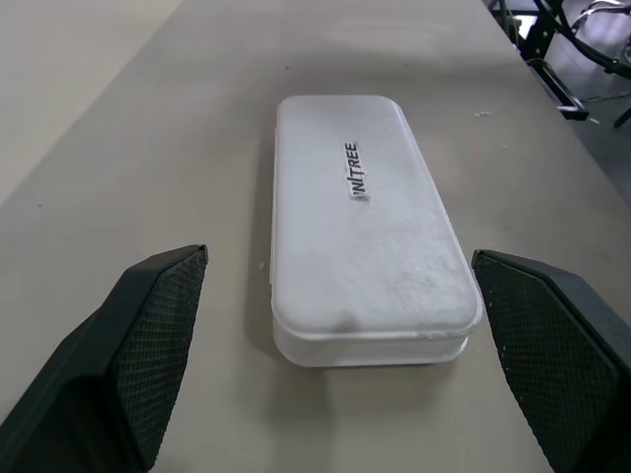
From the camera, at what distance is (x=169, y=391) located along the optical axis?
0.076 metres

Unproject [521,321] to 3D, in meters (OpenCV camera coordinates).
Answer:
(0.042, 0.017, 0.081)

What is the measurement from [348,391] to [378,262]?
0.052 meters

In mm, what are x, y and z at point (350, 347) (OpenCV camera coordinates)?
(13, 41, 150)

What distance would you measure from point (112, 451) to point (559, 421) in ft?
0.244

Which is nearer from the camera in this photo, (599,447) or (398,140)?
(599,447)

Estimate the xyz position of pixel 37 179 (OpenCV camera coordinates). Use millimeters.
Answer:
(-177, -36, 251)

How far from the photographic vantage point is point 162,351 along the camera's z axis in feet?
0.238

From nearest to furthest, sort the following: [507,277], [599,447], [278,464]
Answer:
1. [599,447]
2. [507,277]
3. [278,464]

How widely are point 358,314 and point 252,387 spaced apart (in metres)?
0.050

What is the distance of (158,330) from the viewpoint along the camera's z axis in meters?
0.071

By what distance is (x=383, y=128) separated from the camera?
24.3 centimetres

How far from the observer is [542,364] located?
74 mm

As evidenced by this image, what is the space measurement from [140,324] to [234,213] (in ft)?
0.520

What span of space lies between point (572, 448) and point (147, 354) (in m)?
0.073

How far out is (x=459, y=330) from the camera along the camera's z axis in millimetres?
149

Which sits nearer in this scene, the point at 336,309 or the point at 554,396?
the point at 554,396

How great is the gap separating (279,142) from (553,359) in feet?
0.605

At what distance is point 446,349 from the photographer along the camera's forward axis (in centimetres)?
15.4

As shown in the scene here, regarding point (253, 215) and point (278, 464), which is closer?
point (278, 464)

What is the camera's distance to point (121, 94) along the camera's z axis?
32.6 centimetres

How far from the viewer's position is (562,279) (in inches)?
2.96

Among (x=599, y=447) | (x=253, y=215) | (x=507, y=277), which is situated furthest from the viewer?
(x=253, y=215)
